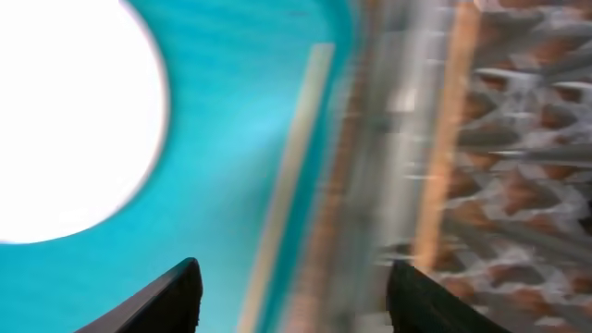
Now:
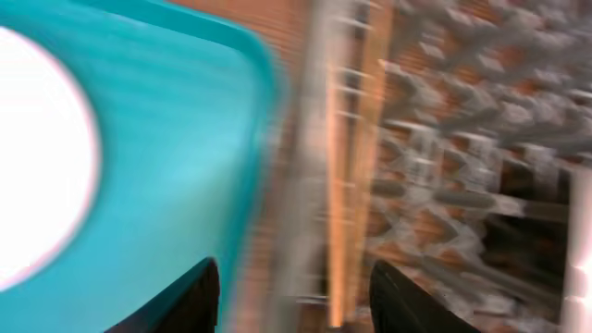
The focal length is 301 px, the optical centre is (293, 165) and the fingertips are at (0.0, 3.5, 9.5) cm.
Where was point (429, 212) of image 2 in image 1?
[521, 175]
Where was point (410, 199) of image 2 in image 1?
[500, 158]
